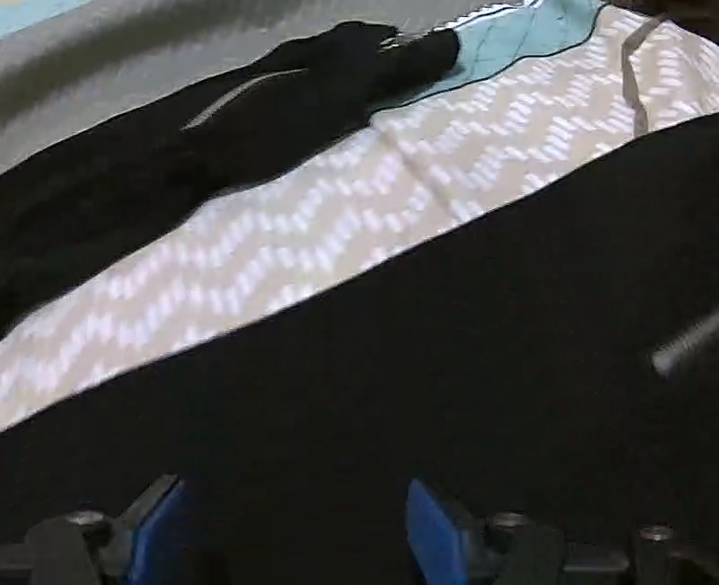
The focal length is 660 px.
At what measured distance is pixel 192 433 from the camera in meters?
0.226

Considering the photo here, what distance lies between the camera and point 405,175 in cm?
32.8

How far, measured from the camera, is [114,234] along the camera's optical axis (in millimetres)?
336

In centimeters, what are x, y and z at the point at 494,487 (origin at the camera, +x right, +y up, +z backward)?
(4.0, -5.6, -18.9)

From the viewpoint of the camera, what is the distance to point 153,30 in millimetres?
526

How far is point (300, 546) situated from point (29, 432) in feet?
0.416

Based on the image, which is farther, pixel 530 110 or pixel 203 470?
pixel 530 110

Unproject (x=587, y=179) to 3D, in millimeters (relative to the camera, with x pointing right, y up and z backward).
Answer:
(99, 49, -278)

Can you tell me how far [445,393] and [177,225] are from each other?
18.5 cm

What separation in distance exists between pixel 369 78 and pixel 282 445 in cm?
24.8

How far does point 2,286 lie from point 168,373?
0.118 metres

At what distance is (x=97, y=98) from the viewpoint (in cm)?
50.3

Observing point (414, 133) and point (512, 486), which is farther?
point (414, 133)

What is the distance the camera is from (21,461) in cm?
23.0

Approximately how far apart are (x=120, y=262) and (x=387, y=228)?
0.136m

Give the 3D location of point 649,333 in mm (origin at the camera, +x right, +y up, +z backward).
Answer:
(99, -13, -215)

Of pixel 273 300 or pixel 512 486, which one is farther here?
pixel 273 300

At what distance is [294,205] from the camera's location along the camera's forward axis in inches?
13.07

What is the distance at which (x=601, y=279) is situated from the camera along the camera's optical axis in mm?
237

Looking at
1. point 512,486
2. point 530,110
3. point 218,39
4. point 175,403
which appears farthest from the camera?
point 218,39

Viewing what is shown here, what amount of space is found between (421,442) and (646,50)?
297 mm

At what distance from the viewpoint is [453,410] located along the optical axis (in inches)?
8.36

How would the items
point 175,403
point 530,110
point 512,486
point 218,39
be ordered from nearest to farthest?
point 512,486, point 175,403, point 530,110, point 218,39
